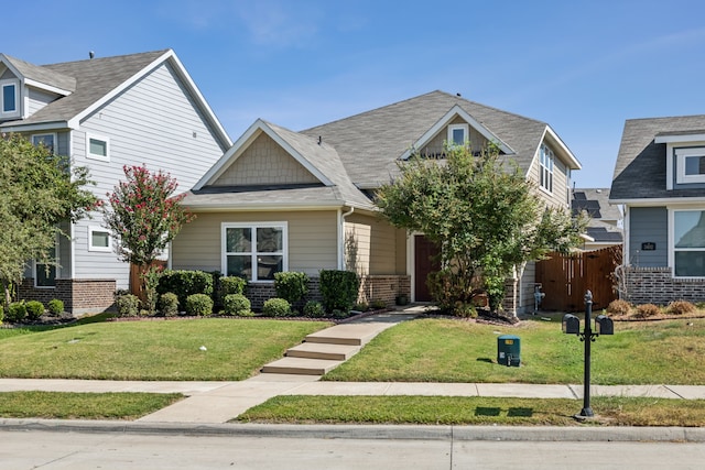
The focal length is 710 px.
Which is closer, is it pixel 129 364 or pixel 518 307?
pixel 129 364

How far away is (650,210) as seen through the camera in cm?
2053

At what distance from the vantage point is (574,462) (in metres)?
7.38

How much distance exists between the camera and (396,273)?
22844 mm

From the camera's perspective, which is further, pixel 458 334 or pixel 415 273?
pixel 415 273

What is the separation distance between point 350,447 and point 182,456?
190 centimetres

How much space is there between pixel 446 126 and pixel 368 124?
17.6ft

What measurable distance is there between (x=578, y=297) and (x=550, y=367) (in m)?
11.4

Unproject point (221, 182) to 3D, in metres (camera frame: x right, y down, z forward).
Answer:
(-4.02, -1.63, 21.94)

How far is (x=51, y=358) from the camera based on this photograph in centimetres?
1380

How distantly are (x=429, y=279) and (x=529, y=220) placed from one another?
2991 mm

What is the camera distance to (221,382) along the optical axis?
12242mm

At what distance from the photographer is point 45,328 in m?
20.1

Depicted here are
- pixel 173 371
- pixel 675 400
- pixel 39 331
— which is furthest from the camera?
pixel 39 331

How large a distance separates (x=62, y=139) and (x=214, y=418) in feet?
53.8

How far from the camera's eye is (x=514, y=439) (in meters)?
8.35

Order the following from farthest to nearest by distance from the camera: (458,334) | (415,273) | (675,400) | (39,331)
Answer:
(415,273)
(39,331)
(458,334)
(675,400)

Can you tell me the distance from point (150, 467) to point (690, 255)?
56.2 ft

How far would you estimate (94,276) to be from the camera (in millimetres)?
23625

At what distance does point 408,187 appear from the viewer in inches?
699

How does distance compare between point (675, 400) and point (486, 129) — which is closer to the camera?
point (675, 400)

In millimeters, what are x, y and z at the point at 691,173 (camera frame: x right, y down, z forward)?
(9714, -1769, 20438)

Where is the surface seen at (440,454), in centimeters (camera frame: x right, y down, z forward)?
(96, 241, 785)
